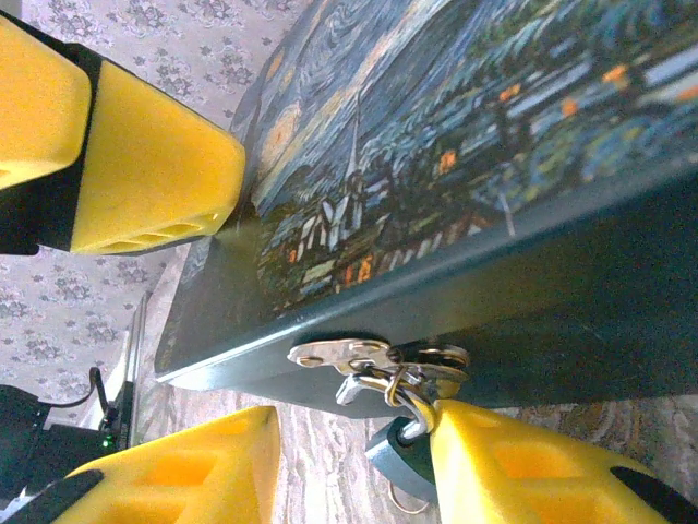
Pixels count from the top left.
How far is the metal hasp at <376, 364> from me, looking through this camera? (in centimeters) That's 7.7 centimeters.
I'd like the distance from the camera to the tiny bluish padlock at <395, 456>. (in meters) Roughly 0.104 meters from the viewpoint.
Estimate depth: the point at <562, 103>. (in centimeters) Estimated at 4.1 centimeters.
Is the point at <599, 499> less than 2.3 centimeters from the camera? No
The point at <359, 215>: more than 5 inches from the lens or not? No
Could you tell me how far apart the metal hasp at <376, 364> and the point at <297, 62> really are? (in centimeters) Estimated: 10.0 centimeters.
